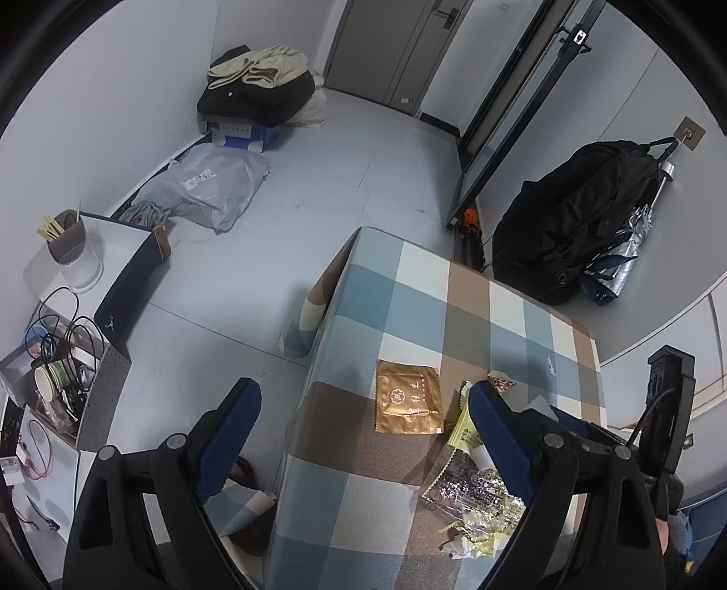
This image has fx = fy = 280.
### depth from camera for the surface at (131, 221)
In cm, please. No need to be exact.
55 cm

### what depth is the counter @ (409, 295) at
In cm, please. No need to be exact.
29 cm

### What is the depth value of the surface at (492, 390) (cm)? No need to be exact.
10 cm

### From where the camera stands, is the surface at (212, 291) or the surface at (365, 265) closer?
The surface at (365, 265)

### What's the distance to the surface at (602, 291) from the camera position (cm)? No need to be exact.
37 cm

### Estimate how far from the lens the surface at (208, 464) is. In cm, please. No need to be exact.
6 cm

